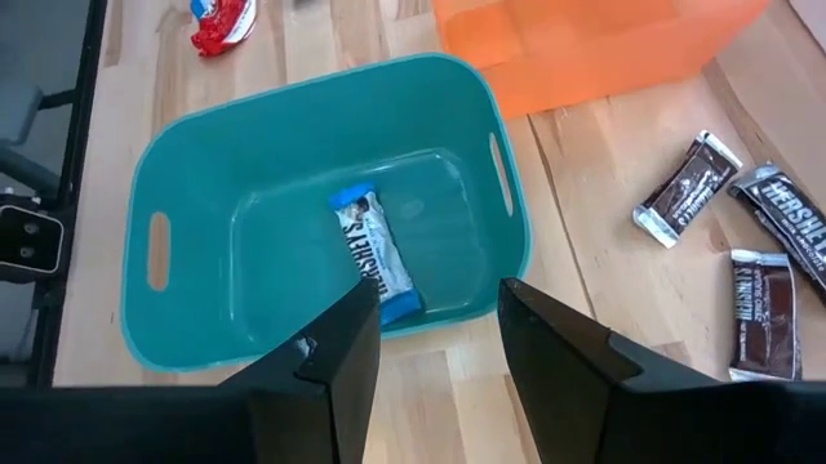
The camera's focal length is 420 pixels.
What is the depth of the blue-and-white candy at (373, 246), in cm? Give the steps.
True span: about 9.2 cm
Endpoints: (349, 188), (403, 318)
Span in the image = sqrt((403 - 349)^2 + (318 - 188)^2) = 141 px
Distance = focal length * true span / span in the image = 420 * 9.2 / 141 = 27.4 cm
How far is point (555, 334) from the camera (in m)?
0.077
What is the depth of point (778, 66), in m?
0.271
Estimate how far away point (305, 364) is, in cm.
6.2
